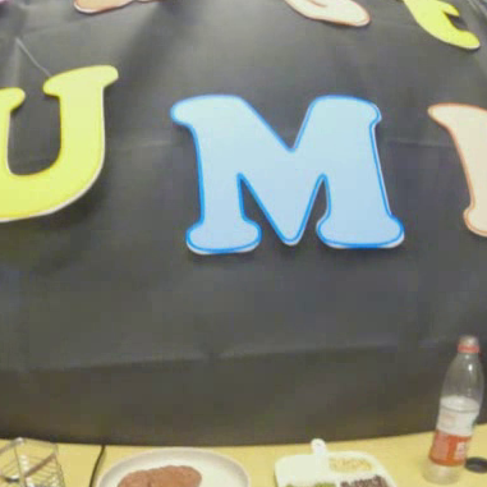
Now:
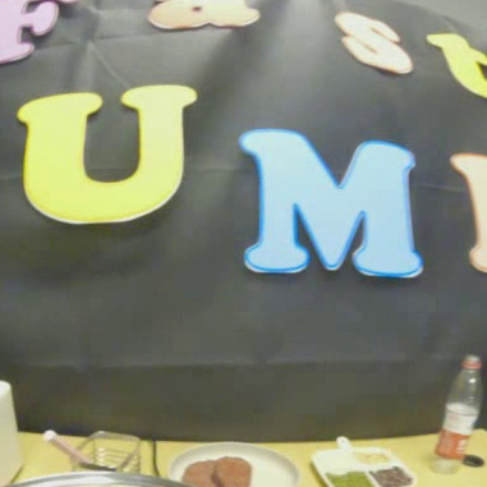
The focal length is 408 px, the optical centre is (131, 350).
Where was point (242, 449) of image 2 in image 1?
[192, 455]
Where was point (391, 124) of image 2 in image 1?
[350, 78]
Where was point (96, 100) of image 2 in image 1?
[19, 93]
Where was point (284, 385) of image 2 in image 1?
[245, 381]
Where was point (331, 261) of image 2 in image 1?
[289, 234]
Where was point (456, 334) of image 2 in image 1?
[454, 311]
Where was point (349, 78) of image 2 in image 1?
[296, 35]
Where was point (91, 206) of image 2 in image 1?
[16, 201]
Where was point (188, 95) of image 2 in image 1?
[109, 74]
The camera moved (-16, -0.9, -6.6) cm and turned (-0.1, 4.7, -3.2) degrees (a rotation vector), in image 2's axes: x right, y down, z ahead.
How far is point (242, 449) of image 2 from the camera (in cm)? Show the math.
Match in image 1: (192, 455)
Lens distortion: too large to triangulate
Estimated depth ≈ 69.5 cm
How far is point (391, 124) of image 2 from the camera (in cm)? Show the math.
Match in image 1: (350, 78)
Lens distortion: too large to triangulate
Estimated depth ≈ 60.8 cm
